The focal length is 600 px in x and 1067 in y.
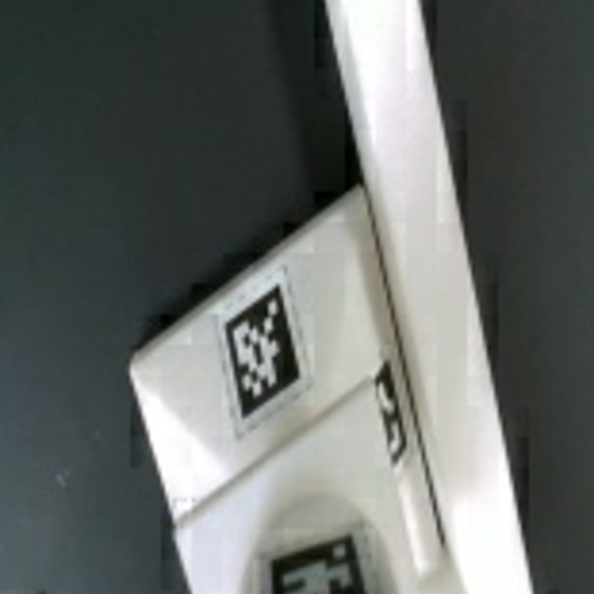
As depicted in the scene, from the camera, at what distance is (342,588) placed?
0.430 feet

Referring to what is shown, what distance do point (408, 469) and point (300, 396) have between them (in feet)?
0.145

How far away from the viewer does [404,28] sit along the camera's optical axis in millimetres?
172

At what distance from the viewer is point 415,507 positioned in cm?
21.0

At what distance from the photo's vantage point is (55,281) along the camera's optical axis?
201mm

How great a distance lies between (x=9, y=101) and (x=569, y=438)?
0.208 meters

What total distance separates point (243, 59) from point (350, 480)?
0.292ft

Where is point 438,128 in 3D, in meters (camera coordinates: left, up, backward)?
(-0.041, 0.027, -0.177)

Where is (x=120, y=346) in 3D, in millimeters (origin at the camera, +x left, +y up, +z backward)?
(60, -10, -207)

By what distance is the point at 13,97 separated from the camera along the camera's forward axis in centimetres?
19.3

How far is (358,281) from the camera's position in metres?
0.196

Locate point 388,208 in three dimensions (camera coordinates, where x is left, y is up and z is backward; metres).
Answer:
(-0.027, 0.015, -0.179)

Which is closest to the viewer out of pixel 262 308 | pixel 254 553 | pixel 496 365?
pixel 254 553

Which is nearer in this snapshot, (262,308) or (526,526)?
(262,308)

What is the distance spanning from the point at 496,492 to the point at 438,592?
0.101 ft

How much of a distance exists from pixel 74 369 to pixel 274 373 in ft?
0.231

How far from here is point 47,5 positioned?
19.0 cm

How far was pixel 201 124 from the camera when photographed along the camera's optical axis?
200 millimetres

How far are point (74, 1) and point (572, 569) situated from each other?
215 mm

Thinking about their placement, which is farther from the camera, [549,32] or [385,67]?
[549,32]

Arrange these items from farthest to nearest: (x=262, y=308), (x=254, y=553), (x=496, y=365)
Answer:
(x=496, y=365) → (x=262, y=308) → (x=254, y=553)

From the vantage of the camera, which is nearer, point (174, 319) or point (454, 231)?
point (454, 231)

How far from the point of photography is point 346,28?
0.566 feet
